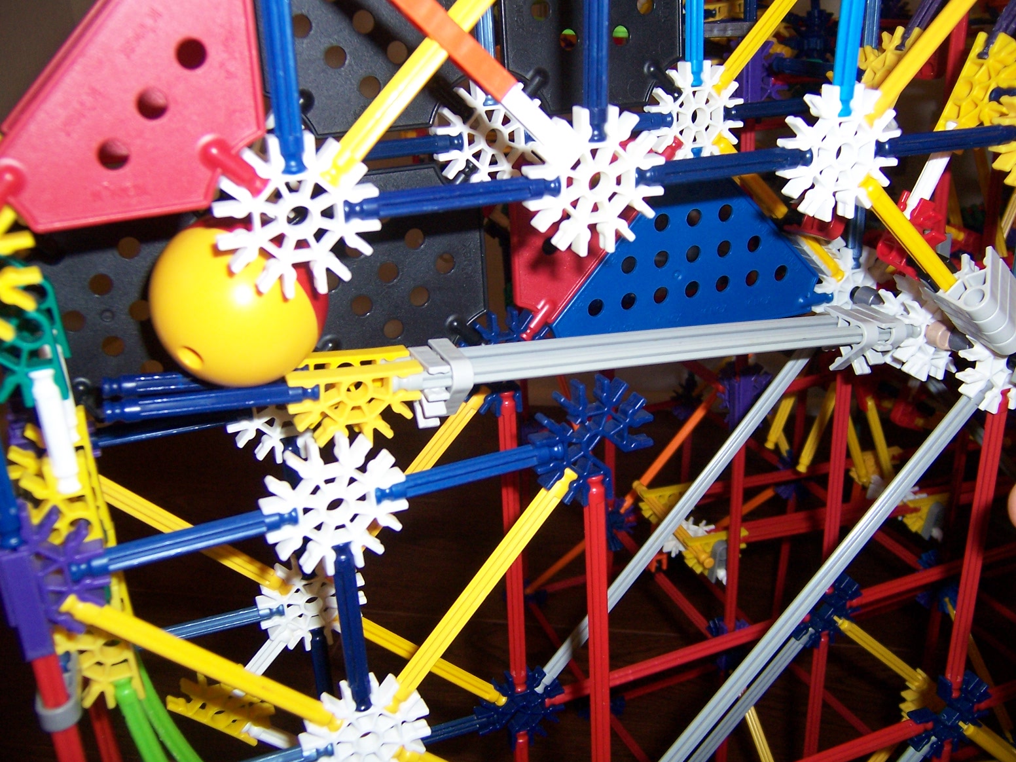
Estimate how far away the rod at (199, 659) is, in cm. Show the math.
Opposite edges: (64, 600), (339, 721)
Actual size ≈ 7.8 cm
Apparent size = √((339 - 64)² + (721 - 600)²) = 300 px
Focal length ≈ 970 px
Distance from the camera = focal length × actual size / apparent size = 970 × 7.8 / 300 = 25.2 cm
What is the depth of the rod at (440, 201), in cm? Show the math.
Opposite edges: (345, 208), (560, 186)
Actual size ≈ 5.2 cm
Apparent size = √((560 - 345)² + (208 - 186)²) = 216 px
Distance from the camera = focal length × actual size / apparent size = 970 × 5.2 / 216 = 23.4 cm
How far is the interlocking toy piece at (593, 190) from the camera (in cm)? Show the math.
Opposite edges: (583, 107), (583, 256)
Actual size ≈ 3.7 cm
Apparent size = 256 - 107 = 149 px
Distance from the camera = focal length × actual size / apparent size = 970 × 3.7 / 149 = 24.1 cm
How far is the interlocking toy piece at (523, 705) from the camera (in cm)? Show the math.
Opposite edges: (473, 709), (562, 708)
Actual size ≈ 3.6 cm
Apparent size = √((562 - 473)² + (709 - 708)²) = 89 px
Distance from the camera = focal length × actual size / apparent size = 970 × 3.6 / 89 = 39.2 cm
